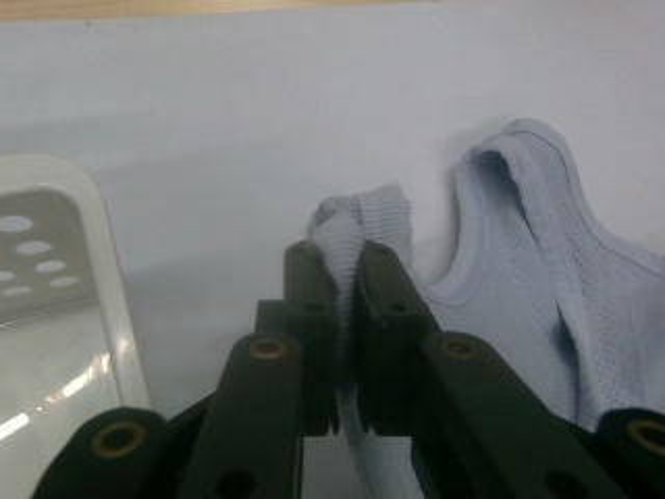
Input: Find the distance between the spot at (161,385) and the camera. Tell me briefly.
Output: It's 6.7 in away.
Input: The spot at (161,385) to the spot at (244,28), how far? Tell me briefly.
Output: Approximately 7.2 in.
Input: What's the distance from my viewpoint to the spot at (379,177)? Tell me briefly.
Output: Around 9.1 in.
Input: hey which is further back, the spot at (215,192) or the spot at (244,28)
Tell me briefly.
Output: Farther: the spot at (244,28)
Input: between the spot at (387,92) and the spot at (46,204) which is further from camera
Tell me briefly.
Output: The spot at (387,92) is the more distant one.
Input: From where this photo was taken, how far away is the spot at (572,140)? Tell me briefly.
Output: Around 11.0 in.
